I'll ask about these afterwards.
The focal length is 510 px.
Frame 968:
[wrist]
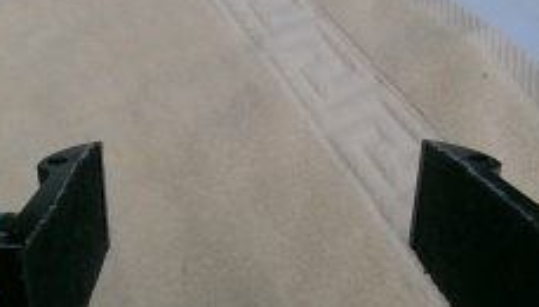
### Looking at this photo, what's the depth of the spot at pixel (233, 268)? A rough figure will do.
181mm

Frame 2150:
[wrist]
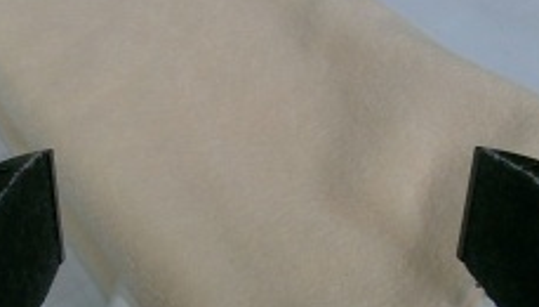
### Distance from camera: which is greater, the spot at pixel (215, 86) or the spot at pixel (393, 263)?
the spot at pixel (215, 86)

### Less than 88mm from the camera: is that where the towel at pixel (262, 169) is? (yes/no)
no

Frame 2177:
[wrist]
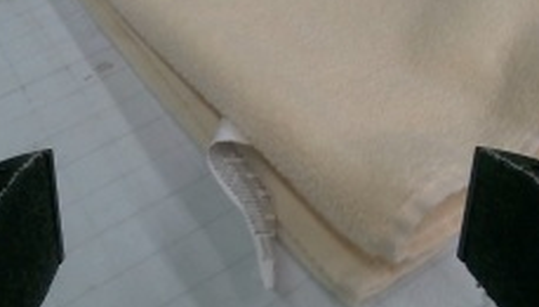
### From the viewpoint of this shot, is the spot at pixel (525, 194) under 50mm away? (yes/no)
no

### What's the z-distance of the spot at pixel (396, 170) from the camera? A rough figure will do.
158mm

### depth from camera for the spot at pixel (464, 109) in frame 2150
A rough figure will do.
206mm

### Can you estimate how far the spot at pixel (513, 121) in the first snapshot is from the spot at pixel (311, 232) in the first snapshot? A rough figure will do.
103mm

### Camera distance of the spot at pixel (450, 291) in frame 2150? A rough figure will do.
168mm

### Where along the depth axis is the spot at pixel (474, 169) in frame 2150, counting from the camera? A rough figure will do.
104mm

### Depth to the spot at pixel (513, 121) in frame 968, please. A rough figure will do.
228mm

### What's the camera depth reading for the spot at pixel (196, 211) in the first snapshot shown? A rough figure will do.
192mm

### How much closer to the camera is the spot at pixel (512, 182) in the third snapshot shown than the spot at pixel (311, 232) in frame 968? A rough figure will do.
98mm

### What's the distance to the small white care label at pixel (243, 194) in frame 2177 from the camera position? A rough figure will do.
177mm

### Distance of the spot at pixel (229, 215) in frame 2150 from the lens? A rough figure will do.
182mm

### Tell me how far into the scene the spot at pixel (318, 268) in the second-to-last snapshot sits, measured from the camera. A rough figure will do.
174mm

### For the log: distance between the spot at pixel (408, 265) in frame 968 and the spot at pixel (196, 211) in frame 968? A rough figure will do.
78mm

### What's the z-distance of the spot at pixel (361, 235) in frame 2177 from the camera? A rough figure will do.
158mm

